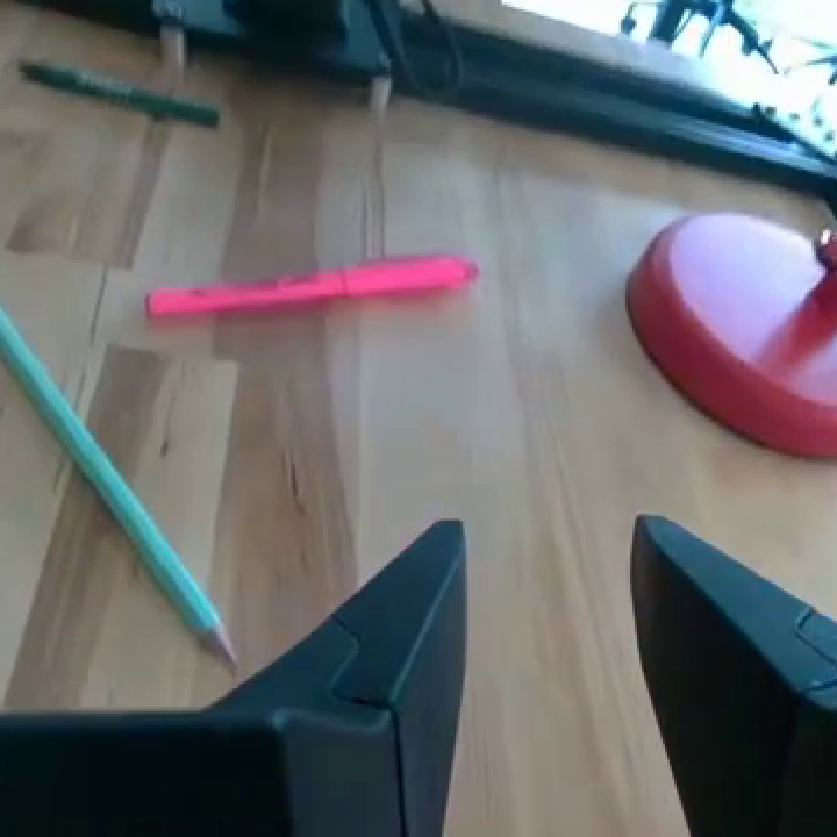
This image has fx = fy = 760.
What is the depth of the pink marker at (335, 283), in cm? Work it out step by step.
Physical span: about 13.4 cm
Edges: (146, 305), (474, 268)
Apparent span = sqrt((474 - 146)^2 + (305 - 268)^2) = 330 px
Distance = focal length * physical span / apparent span = 760 * 13.4 / 330 = 30.9 cm
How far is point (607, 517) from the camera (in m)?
0.281
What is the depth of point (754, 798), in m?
0.068
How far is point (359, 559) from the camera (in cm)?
23.9
